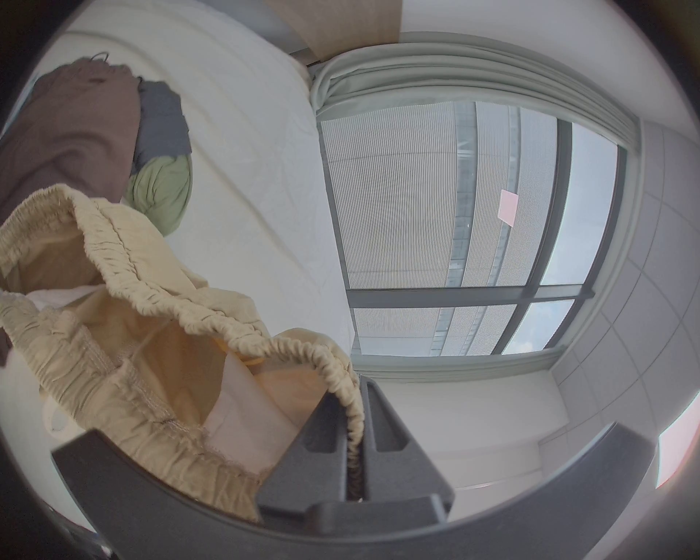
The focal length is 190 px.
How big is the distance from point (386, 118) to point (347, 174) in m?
0.39

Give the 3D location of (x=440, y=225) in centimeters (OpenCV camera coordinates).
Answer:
(59.4, -36.0, 113.2)

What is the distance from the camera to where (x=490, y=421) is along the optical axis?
136.1cm

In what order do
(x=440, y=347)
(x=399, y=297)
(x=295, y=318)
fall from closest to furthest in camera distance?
1. (x=295, y=318)
2. (x=399, y=297)
3. (x=440, y=347)

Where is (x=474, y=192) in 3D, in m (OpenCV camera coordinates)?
(0.764, -0.538, 0.959)

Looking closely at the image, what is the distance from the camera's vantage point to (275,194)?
1.714 feet

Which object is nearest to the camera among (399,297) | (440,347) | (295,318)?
(295,318)

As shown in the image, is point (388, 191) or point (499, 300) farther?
point (499, 300)

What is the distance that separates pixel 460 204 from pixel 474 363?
1525 mm

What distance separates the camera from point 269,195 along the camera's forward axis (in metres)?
0.50

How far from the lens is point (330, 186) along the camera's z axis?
1101 millimetres

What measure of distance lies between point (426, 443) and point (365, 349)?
1.16m

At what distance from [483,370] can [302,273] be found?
6.897ft

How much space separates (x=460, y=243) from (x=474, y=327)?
0.85 m

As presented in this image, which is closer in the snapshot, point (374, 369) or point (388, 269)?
point (388, 269)

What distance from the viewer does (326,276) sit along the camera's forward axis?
1012mm

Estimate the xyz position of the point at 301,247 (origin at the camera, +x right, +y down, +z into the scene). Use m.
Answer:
(-0.187, -0.128, 0.714)

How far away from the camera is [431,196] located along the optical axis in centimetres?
103.7

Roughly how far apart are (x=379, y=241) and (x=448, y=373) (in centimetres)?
157.5

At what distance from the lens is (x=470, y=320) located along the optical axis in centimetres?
146.9

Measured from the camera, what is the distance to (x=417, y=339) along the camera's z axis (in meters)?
1.67

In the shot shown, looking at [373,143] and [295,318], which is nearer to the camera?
[295,318]

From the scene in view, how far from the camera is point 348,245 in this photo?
131.9 centimetres
